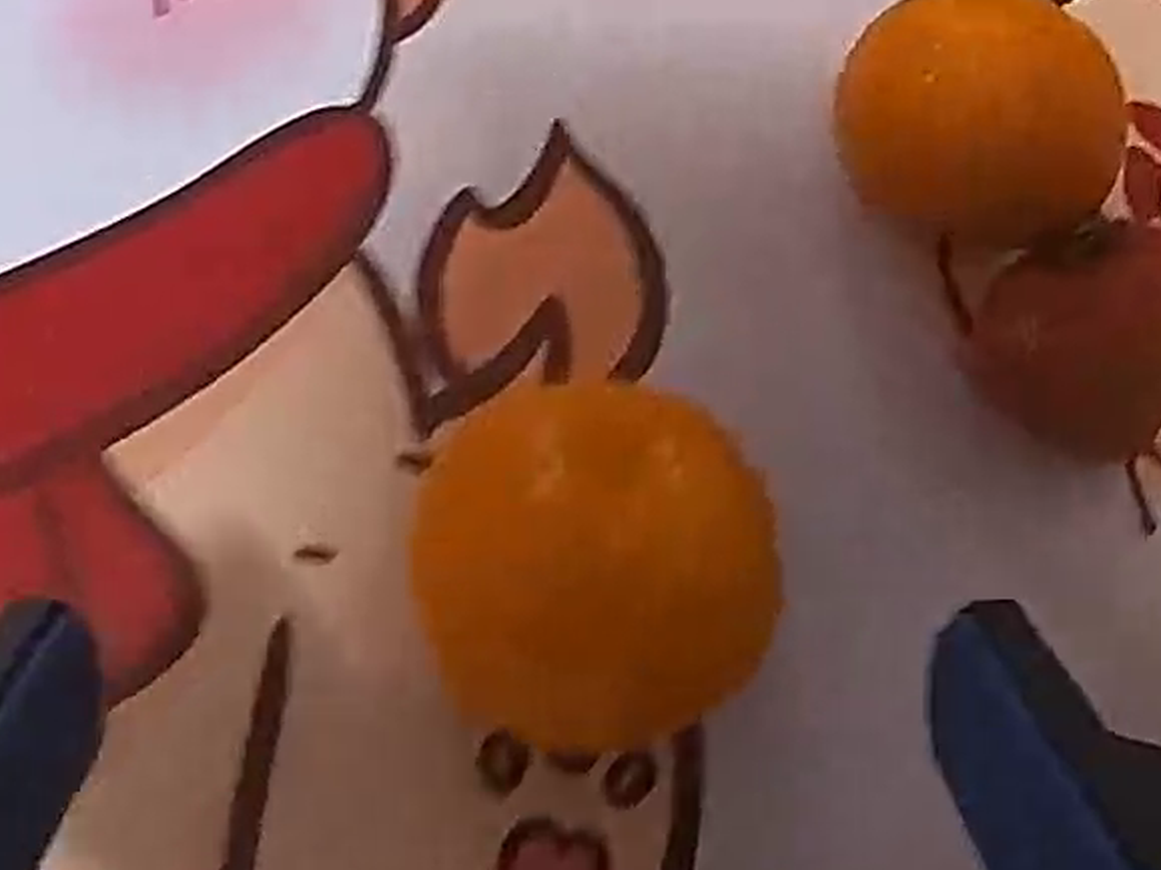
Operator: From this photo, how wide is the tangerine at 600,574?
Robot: Around 3.7 cm across.
